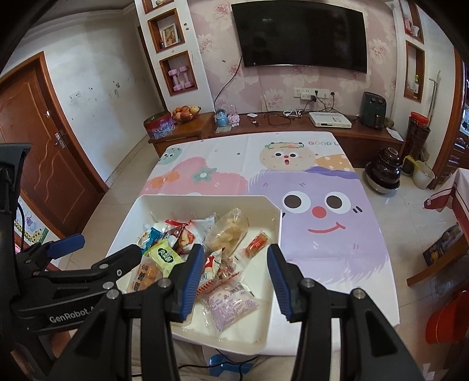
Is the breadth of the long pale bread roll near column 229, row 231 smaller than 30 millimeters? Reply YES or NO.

NO

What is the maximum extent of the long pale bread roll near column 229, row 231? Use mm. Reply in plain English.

Looks like 85 millimeters.

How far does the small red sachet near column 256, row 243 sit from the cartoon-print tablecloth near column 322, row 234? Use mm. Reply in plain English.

They're about 136 millimeters apart.

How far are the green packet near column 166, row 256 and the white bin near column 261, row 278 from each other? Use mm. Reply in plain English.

~166 millimeters

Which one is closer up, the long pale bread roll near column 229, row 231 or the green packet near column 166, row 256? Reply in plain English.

It looks like the green packet is nearer.

